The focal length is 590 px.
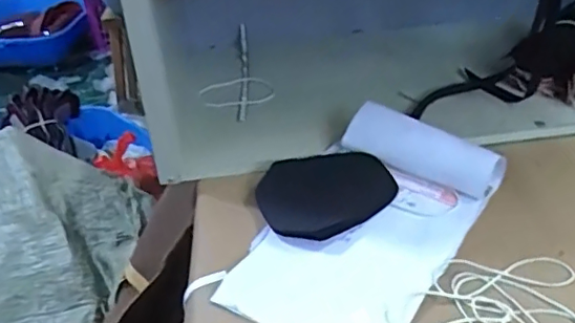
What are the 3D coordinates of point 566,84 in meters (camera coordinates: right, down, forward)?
(0.267, -0.074, 0.564)

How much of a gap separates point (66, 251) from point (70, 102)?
88.1 centimetres

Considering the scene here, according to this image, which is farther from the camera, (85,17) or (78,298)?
(85,17)

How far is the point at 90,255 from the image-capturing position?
87.4 cm

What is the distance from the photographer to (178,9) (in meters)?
0.69

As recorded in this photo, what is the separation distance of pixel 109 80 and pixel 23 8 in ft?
1.77

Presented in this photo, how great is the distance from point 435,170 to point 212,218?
192 mm

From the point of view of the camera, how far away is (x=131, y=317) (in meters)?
0.58

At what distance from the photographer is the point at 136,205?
94.9cm

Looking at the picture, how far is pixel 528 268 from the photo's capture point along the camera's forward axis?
416mm

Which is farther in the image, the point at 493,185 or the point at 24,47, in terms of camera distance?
the point at 24,47

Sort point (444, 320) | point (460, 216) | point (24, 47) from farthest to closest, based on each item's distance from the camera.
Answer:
point (24, 47), point (460, 216), point (444, 320)

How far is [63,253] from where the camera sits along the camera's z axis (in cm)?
80.9

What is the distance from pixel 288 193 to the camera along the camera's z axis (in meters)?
0.47

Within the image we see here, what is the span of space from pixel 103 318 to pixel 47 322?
0.252ft

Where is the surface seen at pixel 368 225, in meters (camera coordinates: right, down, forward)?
(0.062, 0.049, 0.450)

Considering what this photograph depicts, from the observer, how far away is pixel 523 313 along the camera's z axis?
38.5 cm

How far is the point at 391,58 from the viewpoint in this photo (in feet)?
2.51

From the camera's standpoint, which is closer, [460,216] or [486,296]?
[486,296]

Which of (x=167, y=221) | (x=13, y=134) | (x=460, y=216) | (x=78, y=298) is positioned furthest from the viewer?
(x=13, y=134)

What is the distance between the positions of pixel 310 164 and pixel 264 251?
0.09 m

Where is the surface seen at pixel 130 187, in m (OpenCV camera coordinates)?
(-0.262, 0.043, 0.981)

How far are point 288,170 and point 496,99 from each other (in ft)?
0.74
